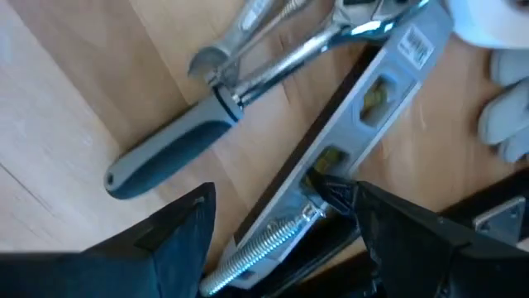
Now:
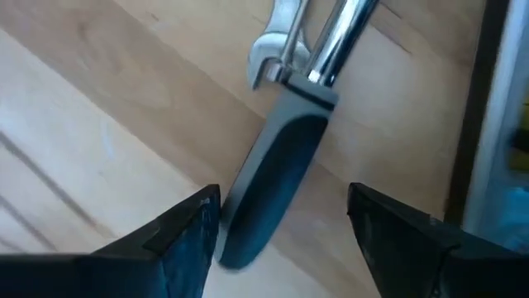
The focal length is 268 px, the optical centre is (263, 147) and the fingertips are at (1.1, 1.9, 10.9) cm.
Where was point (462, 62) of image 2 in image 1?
[307, 121]
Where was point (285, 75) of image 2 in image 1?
[216, 84]
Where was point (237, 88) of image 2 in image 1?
[175, 69]
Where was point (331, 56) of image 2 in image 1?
[251, 90]
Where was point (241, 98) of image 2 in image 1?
[174, 76]
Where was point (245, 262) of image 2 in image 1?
[128, 196]
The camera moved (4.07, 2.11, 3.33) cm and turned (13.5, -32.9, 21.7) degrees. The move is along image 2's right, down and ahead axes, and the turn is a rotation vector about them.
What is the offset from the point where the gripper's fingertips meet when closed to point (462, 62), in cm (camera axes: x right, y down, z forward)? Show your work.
In image 1: (307, 121)
Lens distortion: small
Corrected for the turn = (307, 121) rotated by (-13.5, 32.9, -21.7) degrees = (496, 132)
Shift in y = 132 - 62 = 70 px
Pixels from centre = 132 - 147 = -15 px
Depth = (focal length · move down - pixels from centre · move ahead) / shift = (268 · 2.11 - (-15) · 3.33) / 70 = (565.48 - (-49.95)) / 70 = 615.43 / 70 = 8.8 cm
Right of the camera = (x - centre x) · depth / focal length = (462 - 263) · 8.8 / 268 = 6.5 cm
Down from the camera = (y - centre y) · depth / focal length = (62 - 147) · 8.8 / 268 = -2.8 cm
Offset = (right, down, depth) - fingertips = (6.5, -2.8, 8.8) - (1.1, 1.9, 10.9) = (5.4, -4.7, -2.1) cm
Would closing now pinch that exact spot? no
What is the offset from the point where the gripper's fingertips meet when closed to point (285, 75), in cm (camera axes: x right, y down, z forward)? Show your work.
In image 1: (216, 84)
Lens distortion: small
Corrected for the turn = (216, 84) rotated by (-13.5, 32.9, -21.7) degrees = (364, 139)
Shift in x = 364 - 285 = 79 px
Pixels from centre = 364 - 263 = 101 px
Depth = (focal length · move right - pixels from centre · move ahead) / shift = (268 · 4.07 - 101 · 3.33) / 79 = (1090.76 - 336.33) / 79 = 754.43 / 79 = 9.5 cm
Right of the camera = (x - centre x) · depth / focal length = (285 - 263) · 9.5 / 268 = 0.8 cm
Down from the camera = (y - centre y) · depth / focal length = (75 - 147) · 9.5 / 268 = -2.6 cm
Offset = (right, down, depth) - fingertips = (0.8, -2.6, 9.5) - (1.1, 1.9, 10.9) = (-0.3, -4.5, -1.4) cm
Would closing now pinch that exact spot? no
